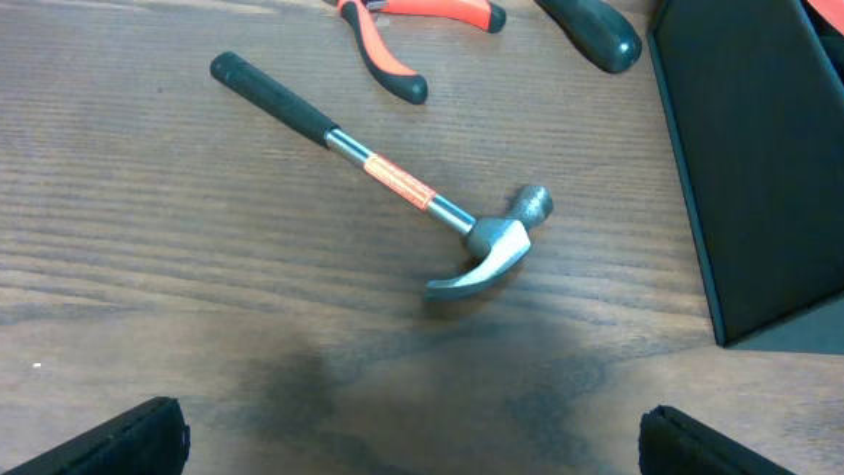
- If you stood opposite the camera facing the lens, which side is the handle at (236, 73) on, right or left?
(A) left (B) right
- B
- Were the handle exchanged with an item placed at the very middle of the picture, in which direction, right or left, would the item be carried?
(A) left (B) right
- A
